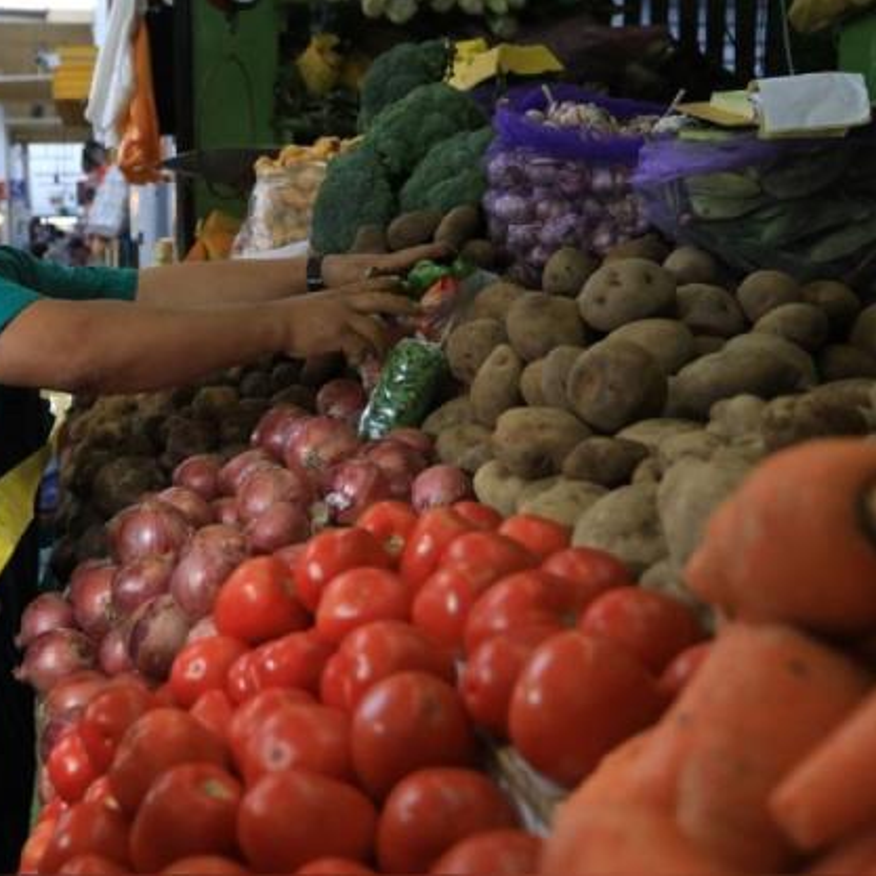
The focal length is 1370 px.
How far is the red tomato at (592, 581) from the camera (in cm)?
181.6
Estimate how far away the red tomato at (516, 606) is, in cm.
170.4
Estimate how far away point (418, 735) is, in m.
1.590
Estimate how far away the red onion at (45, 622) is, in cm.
287.1
